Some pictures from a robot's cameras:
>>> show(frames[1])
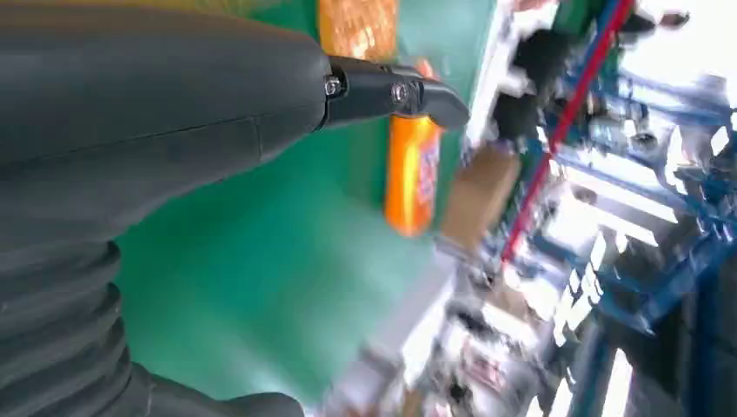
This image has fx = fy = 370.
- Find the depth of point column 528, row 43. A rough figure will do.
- 846mm
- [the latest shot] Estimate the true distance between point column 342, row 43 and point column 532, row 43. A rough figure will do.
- 662mm
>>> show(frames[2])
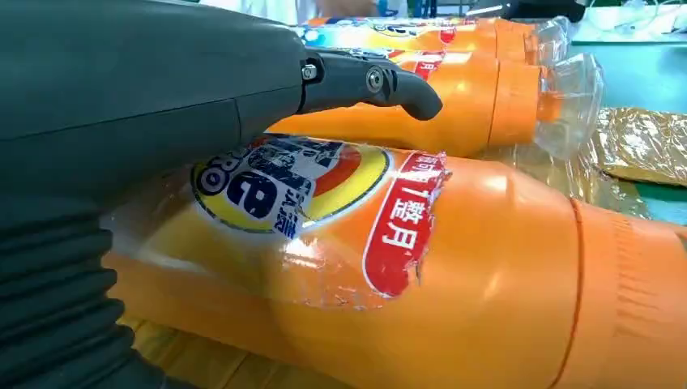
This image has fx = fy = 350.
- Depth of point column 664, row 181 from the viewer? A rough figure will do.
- 207mm
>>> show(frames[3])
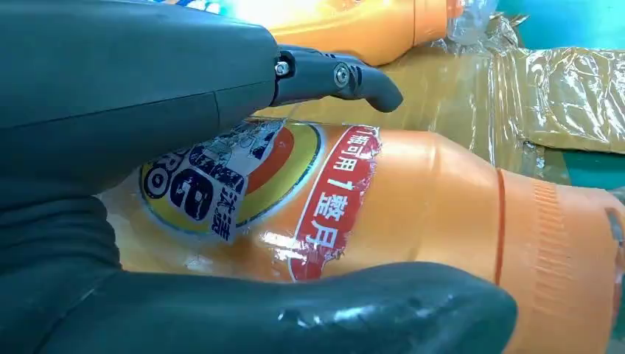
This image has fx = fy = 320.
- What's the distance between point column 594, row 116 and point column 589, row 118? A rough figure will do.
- 4mm
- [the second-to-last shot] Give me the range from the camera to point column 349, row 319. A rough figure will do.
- 88mm
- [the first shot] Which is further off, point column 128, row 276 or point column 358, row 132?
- point column 358, row 132
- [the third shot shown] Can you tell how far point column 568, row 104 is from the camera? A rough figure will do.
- 203mm
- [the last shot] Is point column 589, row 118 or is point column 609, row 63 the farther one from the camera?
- point column 609, row 63
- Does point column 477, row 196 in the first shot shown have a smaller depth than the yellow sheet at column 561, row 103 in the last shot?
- nope
